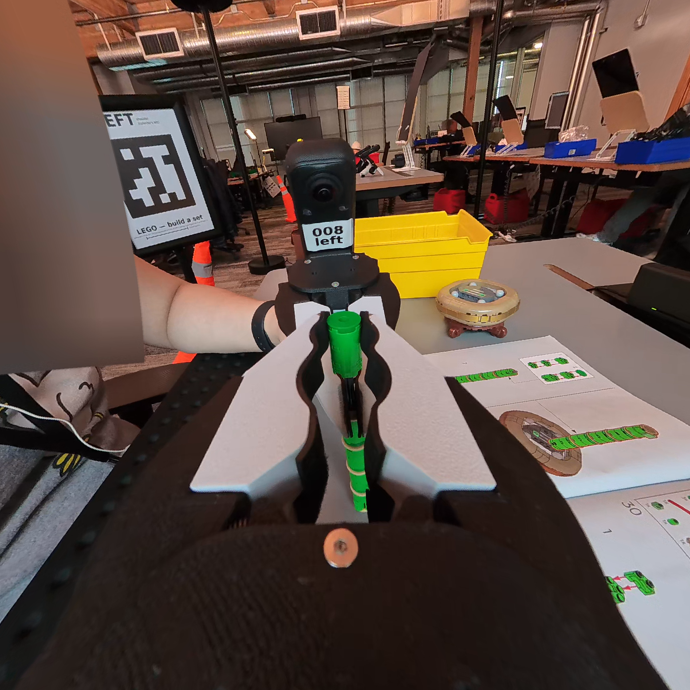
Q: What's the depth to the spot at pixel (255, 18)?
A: about 488 cm
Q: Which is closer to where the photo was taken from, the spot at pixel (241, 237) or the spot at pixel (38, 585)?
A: the spot at pixel (38, 585)
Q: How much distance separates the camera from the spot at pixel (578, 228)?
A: about 285 cm
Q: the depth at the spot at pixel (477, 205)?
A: about 293 cm
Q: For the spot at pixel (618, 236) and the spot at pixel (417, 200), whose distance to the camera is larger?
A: the spot at pixel (618, 236)
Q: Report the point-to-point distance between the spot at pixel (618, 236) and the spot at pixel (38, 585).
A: about 327 cm
